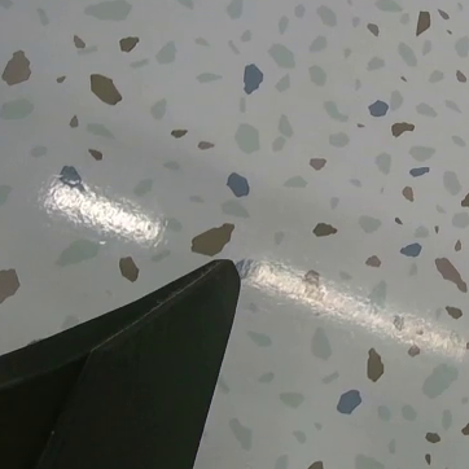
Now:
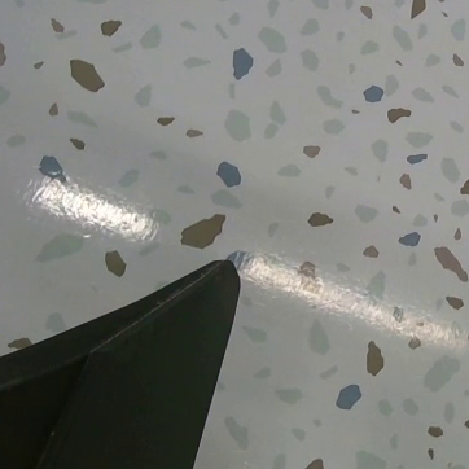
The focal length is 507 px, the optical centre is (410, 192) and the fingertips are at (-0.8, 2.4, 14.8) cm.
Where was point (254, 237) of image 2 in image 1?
[261, 246]
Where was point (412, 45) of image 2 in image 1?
[417, 62]
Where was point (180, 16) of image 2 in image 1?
[195, 33]
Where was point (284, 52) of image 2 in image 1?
[293, 68]
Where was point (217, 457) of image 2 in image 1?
[220, 457]
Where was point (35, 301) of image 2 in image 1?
[53, 303]
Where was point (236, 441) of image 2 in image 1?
[240, 442]
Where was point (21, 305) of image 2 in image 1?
[39, 307]
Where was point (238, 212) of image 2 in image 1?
[246, 221]
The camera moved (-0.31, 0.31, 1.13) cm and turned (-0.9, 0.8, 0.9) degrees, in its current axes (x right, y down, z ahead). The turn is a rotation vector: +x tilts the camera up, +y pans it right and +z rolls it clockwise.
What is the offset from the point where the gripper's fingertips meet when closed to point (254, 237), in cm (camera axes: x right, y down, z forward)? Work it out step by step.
In image 1: (261, 246)
Lens distortion: small
Without the rotation = (261, 246) rotated by (0.9, -0.8, -0.9) degrees = (254, 241)
Disparity in y = 241 − 237 = 4 px, too small to triangulate
Depth ≈ 29.1 cm
Right of the camera = (x − centre x) × depth ÷ focal length = (254 − 410) × 29.1 ÷ 507 = -9.0 cm
Down from the camera = (y − centre y) × depth ÷ focal length = (237 − 192) × 29.1 ÷ 507 = 2.6 cm
From the fingertips = (right, down, depth) − fingertips = (-9.0, 2.6, 29.1) − (-0.8, 2.4, 14.8) = (-8.2, 0.2, 14.3) cm
Between the fingers? no
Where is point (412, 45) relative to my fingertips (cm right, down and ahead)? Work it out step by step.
In image 1: (417, 62)
Lens distortion: small
Without the rotation = (417, 62) rotated by (0.9, -0.8, -0.9) degrees = (408, 53)
Disparity in y = 53 − 45 = 8 px, too small to triangulate
Depth ≈ 37.6 cm
Right of the camera = (x − centre x) × depth ÷ focal length = (412 − 410) × 37.6 ÷ 507 = 0.1 cm
Down from the camera = (y − centre y) × depth ÷ focal length = (45 − 192) × 37.6 ÷ 507 = -10.9 cm
From the fingertips = (right, down, depth) − fingertips = (0.1, -10.9, 37.6) − (-0.8, 2.4, 14.8) = (0.9, -13.3, 22.8) cm
Between the fingers? no
